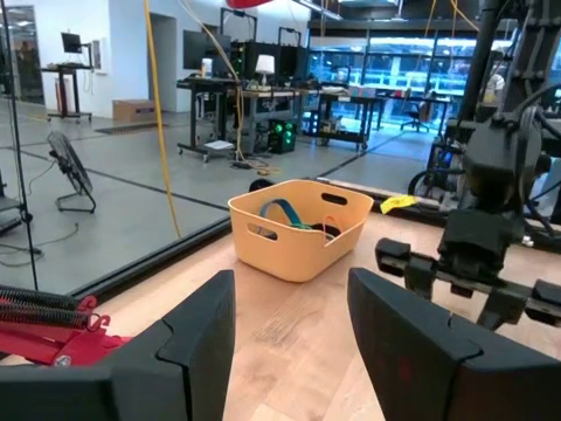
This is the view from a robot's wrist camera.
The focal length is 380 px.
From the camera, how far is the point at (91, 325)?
Approx. 0.22 m.
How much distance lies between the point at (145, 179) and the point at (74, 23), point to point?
Approx. 3.17 m.
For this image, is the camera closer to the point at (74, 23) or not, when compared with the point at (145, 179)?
No.
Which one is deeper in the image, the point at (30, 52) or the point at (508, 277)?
The point at (30, 52).
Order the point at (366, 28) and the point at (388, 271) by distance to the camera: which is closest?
The point at (388, 271).
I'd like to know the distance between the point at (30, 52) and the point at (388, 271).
Approx. 6.36 m.
